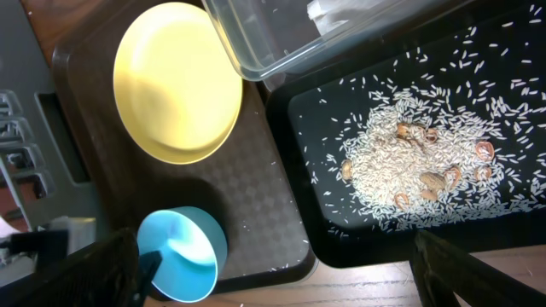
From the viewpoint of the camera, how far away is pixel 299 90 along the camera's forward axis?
0.953 feet

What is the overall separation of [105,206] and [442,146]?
1.492ft

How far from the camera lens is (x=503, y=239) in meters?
0.24

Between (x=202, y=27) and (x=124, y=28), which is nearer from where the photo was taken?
(x=202, y=27)

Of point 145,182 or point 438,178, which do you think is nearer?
point 438,178

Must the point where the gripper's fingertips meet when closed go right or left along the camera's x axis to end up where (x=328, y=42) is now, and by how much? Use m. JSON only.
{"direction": "right", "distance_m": 0.051}

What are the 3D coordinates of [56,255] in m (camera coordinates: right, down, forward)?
(-0.211, 0.102, 0.271)

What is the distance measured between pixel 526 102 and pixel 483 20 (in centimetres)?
7.6

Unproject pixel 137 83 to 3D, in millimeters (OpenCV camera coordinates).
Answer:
(-173, -90, 359)

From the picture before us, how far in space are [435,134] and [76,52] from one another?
47.0 cm

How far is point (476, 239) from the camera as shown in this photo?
249 millimetres

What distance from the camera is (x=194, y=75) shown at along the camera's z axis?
331 mm

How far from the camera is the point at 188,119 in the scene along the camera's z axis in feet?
1.13

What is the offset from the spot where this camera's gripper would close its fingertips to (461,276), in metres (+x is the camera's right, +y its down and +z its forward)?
(0.047, -0.005, -0.028)

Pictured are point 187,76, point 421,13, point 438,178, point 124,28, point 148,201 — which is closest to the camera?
point 421,13

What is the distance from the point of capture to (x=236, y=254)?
357mm

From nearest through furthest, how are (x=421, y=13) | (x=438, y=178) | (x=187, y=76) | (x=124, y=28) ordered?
(x=421, y=13) < (x=438, y=178) < (x=187, y=76) < (x=124, y=28)

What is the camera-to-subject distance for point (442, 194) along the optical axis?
25.8 centimetres

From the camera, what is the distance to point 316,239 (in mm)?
307

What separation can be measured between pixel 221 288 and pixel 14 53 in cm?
44.7

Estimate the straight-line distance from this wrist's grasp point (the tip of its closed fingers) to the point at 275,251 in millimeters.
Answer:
255

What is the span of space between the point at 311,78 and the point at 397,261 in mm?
198

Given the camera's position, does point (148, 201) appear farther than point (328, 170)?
Yes

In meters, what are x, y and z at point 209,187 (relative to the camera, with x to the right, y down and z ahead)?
(-0.078, 0.044, 0.353)

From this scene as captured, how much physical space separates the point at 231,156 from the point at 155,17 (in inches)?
7.29

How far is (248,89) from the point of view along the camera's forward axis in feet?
1.02

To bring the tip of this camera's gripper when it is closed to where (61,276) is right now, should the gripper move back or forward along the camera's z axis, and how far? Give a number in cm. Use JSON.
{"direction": "back", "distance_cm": 2.6}
